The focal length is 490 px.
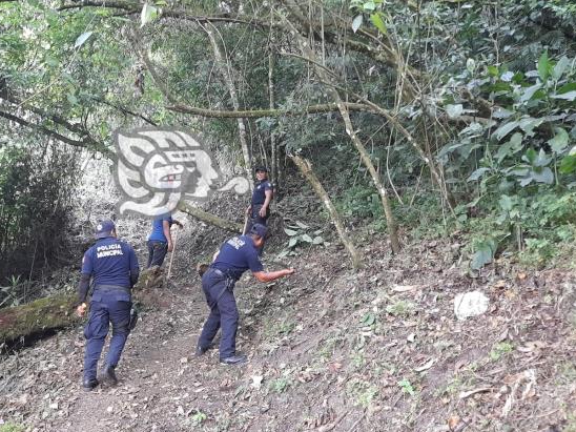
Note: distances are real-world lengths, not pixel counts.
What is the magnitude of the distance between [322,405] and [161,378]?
2.45 m

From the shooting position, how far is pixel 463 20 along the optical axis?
6604 millimetres

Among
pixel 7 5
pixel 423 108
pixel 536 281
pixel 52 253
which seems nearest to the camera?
pixel 536 281

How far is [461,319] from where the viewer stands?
4717 millimetres

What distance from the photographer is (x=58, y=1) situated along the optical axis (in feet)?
25.0

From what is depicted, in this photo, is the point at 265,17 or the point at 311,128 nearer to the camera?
the point at 265,17

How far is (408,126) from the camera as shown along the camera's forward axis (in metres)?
7.26

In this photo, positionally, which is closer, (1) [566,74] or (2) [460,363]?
(2) [460,363]

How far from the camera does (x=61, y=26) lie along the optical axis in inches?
311

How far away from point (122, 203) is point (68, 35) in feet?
17.3

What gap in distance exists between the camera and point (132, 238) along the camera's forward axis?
12242 millimetres

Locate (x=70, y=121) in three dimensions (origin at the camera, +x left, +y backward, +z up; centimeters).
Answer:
(449, -989, 196)

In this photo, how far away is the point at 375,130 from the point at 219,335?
12.6ft

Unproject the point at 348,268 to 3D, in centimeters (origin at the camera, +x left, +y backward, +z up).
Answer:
(-85, -711, -75)

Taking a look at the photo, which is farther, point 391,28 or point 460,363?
point 391,28

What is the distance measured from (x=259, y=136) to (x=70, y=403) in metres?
6.54

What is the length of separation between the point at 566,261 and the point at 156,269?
21.5 ft

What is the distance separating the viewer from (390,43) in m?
6.32

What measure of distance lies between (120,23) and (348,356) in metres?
6.74

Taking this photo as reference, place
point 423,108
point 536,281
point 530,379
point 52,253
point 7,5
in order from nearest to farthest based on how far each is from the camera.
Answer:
point 530,379 < point 536,281 < point 423,108 < point 7,5 < point 52,253

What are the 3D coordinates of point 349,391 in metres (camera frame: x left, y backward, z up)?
(-0.55, -4.52, -1.60)

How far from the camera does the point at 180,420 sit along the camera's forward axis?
5.09m

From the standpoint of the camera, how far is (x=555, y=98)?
4847 millimetres
